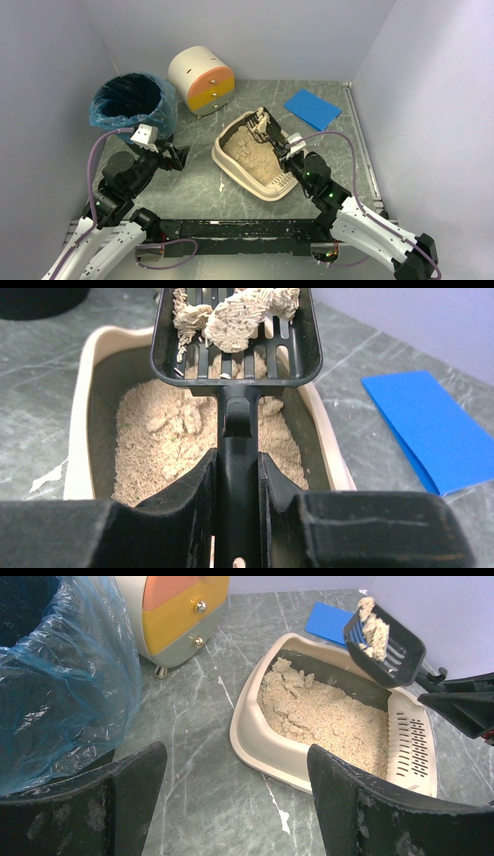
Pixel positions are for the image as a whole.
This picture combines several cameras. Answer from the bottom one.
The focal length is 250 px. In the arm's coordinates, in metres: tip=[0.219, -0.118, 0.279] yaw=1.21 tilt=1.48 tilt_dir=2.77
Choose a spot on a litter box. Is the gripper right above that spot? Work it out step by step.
Litter box: pixel (250, 744)
Going straight down, the gripper lands at: (203, 829)
Error right in the image ≈ 0.057 m
Error up in the image ≈ 0.116 m
Image right, in the arm's axes = (cos(yaw), sin(yaw)) = (cos(1.21), sin(1.21)) = (0.353, 0.936)
Image up, in the arm's axes = (-sin(yaw), cos(yaw)) = (-0.936, 0.353)
Move = error right · image right + error up · image up = 0.057 · (0.353, 0.936) + 0.116 · (-0.936, 0.353) = (-0.088, 0.094) m
Goal = tip + move = (0.219, -0.118) + (-0.088, 0.094) = (0.131, -0.024) m
Distance to move = √((-0.088)² + 0.094²) = 0.129 m
Lined up (within 0.02 m)? 0.129 ≥ 0.02, so no
